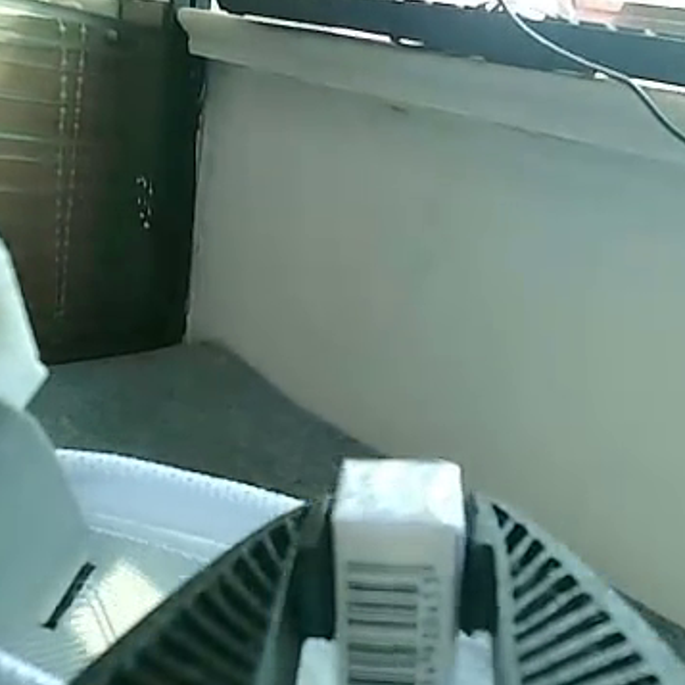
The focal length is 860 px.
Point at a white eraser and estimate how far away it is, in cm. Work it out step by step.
Pixel: (394, 590)
Edge pixels: (334, 601), (459, 601)
Apparent size = 459 - 334 = 125 px
Real size ≈ 1.7 cm
Distance = focal length · real size / apparent size = 860 · 1.7 / 125 = 11.7 cm
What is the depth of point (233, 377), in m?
0.668
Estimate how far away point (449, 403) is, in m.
0.537
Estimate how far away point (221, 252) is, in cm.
66.3
